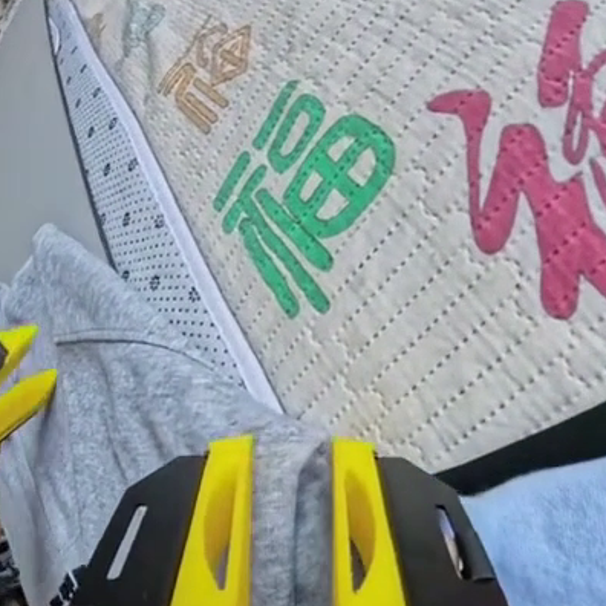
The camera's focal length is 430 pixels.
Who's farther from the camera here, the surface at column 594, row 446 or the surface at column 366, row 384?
the surface at column 366, row 384
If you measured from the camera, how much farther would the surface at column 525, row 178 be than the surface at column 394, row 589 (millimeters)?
82 millimeters
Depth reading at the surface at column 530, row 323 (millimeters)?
139 millimeters
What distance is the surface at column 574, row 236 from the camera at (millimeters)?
134 millimeters
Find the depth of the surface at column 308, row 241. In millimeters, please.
200 millimeters
